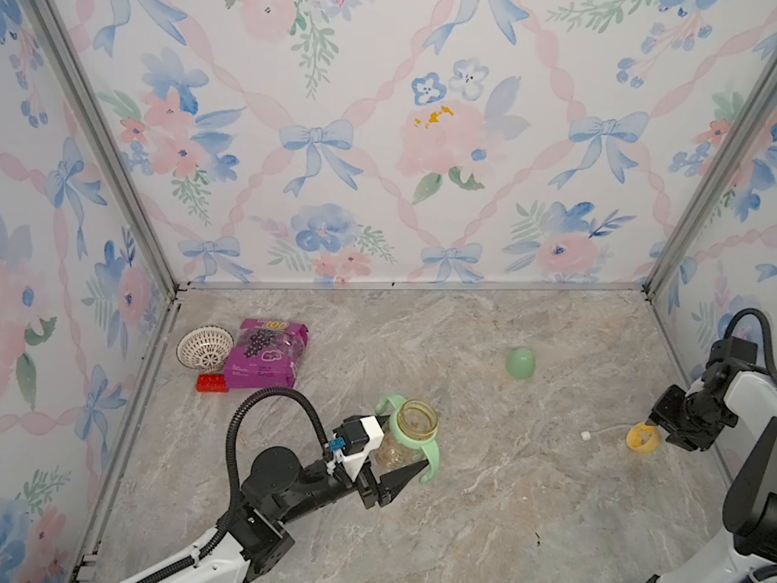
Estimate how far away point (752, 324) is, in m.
0.948
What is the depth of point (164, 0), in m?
0.801
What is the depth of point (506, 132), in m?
0.981
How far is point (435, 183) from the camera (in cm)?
106.2
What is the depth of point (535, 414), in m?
1.023
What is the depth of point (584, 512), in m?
0.892
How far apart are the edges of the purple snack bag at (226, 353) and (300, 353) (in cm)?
15.0
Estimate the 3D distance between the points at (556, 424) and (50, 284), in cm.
94.7
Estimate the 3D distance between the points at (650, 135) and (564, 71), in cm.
23.1
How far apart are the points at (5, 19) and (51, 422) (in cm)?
61.0
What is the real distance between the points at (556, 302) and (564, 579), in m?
0.634
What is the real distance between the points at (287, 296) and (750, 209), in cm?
97.2
